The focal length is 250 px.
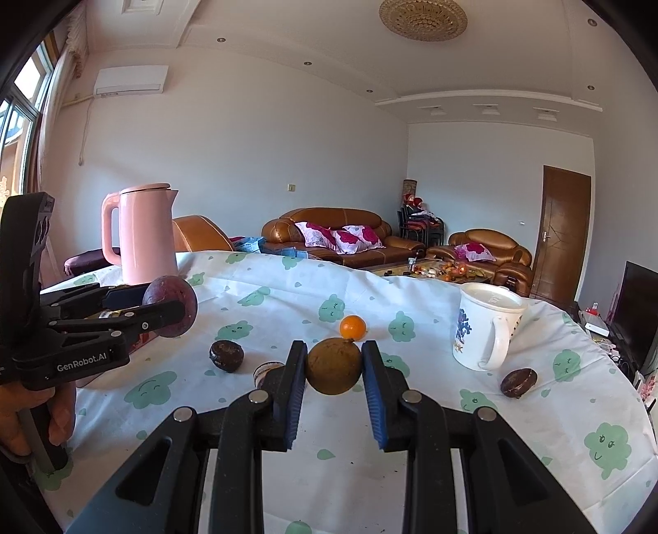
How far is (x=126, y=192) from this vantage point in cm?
36.1

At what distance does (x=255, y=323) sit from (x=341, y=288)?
0.17 meters

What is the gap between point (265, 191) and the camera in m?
2.77

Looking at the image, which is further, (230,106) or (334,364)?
(230,106)

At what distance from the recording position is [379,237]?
140.43 inches

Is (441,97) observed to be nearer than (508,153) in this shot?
Yes

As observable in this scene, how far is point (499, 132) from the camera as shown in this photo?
9.705 feet

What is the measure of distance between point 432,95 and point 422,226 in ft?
7.10

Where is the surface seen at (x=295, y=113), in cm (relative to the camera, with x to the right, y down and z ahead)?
(-46.2, -216.7, 267.9)

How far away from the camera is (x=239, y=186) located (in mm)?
2534

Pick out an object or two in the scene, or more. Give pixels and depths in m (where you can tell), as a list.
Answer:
- round brown fruit (334, 366): 0.102 m
- white printed mug (487, 329): 0.255 m
- small jar (265, 372)
- small orange (353, 327): 0.338 m

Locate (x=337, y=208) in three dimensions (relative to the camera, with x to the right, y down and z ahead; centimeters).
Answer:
(7.8, -100.1, 331.3)

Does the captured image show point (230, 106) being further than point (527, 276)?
No

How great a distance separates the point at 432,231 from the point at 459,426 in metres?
4.24

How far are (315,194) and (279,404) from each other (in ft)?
11.15

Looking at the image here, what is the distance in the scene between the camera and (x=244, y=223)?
269.3 cm

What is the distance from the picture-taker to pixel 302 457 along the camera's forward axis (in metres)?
0.16

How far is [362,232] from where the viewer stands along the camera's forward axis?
3.18m
